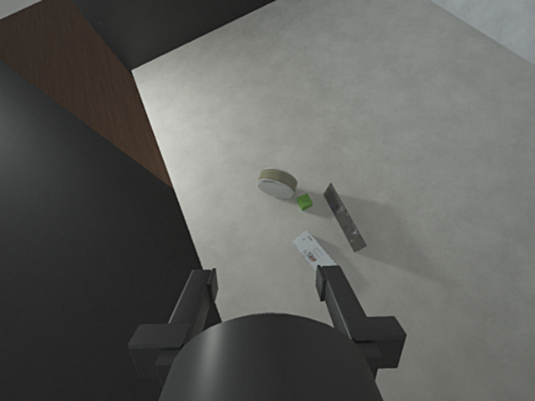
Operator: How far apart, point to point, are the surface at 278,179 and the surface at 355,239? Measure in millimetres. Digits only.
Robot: 191
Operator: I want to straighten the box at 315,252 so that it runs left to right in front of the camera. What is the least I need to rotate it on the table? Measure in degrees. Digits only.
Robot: 53
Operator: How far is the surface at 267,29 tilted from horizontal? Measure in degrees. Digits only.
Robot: 0
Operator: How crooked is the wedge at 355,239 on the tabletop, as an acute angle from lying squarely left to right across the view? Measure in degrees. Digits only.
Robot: 69
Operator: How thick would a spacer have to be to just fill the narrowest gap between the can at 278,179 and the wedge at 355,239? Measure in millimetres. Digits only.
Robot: 64
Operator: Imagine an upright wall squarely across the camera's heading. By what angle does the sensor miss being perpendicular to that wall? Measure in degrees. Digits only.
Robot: 23
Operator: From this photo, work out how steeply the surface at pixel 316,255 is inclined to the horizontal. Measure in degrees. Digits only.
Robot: 0
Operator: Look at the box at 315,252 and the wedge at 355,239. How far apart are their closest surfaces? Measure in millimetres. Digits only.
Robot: 49
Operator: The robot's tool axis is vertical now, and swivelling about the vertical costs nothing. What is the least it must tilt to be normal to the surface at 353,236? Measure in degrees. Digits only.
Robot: 77
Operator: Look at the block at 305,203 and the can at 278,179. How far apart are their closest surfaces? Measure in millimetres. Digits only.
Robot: 9
